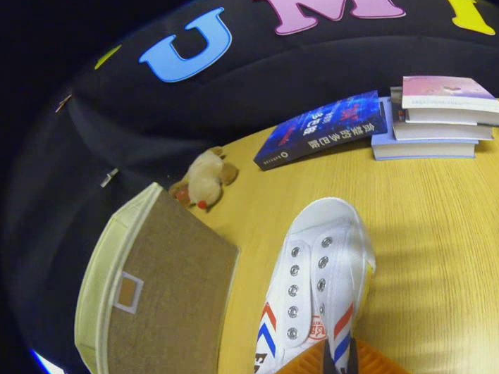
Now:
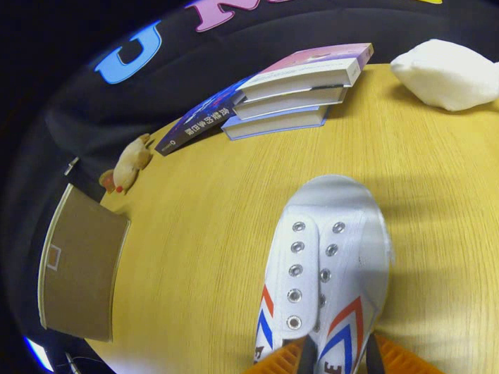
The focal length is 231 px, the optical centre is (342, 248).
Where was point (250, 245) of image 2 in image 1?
[477, 265]
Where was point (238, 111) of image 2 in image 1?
[395, 130]
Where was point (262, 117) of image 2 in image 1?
[422, 141]
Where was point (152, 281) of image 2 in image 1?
hidden
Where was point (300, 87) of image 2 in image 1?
[466, 120]
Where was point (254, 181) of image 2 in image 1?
[443, 204]
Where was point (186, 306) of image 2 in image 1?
[404, 338]
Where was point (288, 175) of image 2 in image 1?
[479, 201]
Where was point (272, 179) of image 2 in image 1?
[464, 204]
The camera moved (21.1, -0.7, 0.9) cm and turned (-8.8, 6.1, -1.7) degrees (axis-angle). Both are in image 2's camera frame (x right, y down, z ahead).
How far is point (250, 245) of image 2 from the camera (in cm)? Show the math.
In image 1: (477, 265)
Lens distortion: too large to triangulate
Depth ≈ 22.1 cm
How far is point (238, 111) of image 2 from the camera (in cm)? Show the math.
In image 1: (395, 130)
Lens distortion: too large to triangulate
Depth ≈ 26.2 cm
